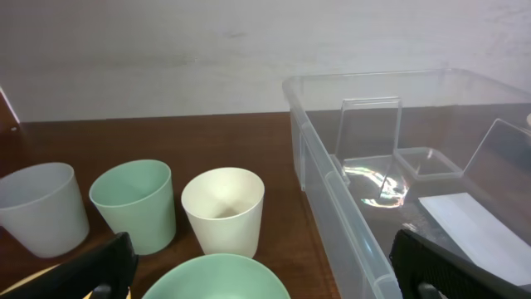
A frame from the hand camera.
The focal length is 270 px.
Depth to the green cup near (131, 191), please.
around 0.312 m
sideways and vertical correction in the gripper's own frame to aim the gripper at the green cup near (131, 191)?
0.156 m to the left, 0.108 m down
